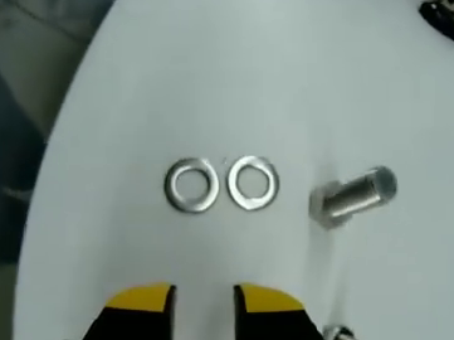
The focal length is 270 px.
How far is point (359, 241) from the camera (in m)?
0.159
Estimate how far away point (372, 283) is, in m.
0.149
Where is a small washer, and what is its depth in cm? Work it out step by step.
Pixel: (254, 163)
Endpoints: (240, 158), (264, 205)
Apparent span = sqrt((264 - 240)^2 + (205 - 158)^2) = 53 px
Actual span: about 3.5 cm
Distance from the camera = focal length * actual span / apparent span = 270 * 3.5 / 53 = 17.8 cm
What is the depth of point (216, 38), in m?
0.212
